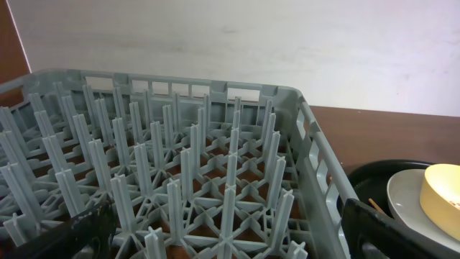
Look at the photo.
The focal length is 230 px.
<question>how much further does the gripper need to advance to be level with the bowl at pixel (443,208)
Give it in inches. Digits only.</question>
<answer>5.5</answer>
<question>Which way should the end effector shift to line up with the bowl at pixel (443,208), left or right?</question>
<answer>right</answer>
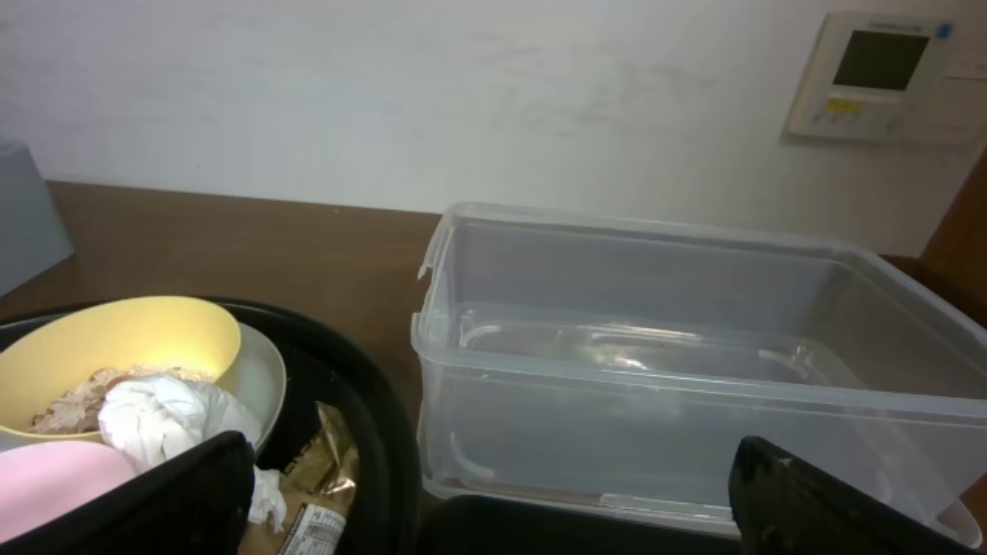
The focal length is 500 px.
<question>how much further does the gripper need to advance to be level with the bowl at pixel (148,330)
Give it in inches. Digits only.</question>
<answer>8.0</answer>
<question>Which way should the end effector shift to line up with the bowl at pixel (148,330), left or right?</question>
<answer>left</answer>
